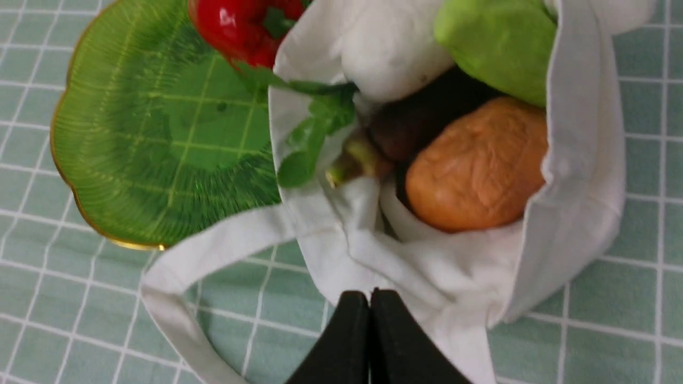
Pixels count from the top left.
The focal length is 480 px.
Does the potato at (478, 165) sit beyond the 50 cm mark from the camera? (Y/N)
N
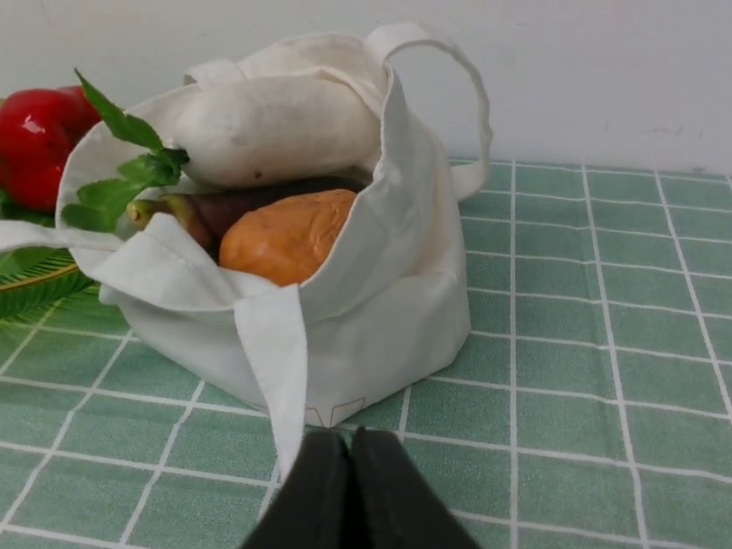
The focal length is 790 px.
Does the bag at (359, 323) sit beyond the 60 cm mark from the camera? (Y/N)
N
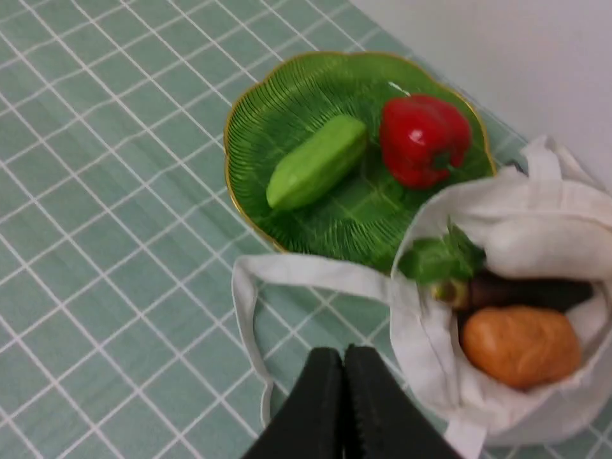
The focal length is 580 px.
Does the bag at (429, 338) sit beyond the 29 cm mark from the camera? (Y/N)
Y
